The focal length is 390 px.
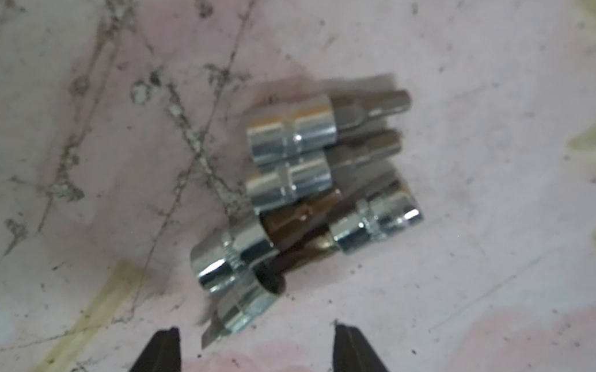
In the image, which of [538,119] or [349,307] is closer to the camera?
[538,119]

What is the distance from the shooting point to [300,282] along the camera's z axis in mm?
113

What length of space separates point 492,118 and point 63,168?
0.319ft

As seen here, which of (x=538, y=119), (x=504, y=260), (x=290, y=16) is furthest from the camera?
(x=504, y=260)

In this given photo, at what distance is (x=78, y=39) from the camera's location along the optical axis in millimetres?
68

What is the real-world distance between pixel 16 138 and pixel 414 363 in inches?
5.19

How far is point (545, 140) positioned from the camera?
95 mm

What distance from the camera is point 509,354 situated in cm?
14.2

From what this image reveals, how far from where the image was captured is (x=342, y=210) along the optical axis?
9.3 cm

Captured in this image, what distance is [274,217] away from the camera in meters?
0.09

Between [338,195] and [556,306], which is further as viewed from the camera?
[556,306]

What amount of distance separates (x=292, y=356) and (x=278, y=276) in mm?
41

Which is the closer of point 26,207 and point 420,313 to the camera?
point 26,207

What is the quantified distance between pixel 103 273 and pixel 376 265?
7.3cm

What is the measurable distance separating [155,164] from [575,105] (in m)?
0.09

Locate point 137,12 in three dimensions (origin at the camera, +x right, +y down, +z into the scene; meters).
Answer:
(-0.030, -0.031, 0.067)

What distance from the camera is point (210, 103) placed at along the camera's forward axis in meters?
0.08

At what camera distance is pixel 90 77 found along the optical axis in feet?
0.24

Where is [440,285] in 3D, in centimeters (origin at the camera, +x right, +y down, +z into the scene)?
(4.0, 2.6, 12.0)

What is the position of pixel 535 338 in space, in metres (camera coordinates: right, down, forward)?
(0.074, 0.044, 0.139)

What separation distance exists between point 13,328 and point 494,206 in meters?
0.14

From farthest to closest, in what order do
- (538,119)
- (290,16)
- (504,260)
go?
1. (504,260)
2. (538,119)
3. (290,16)

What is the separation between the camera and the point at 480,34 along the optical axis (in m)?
0.08
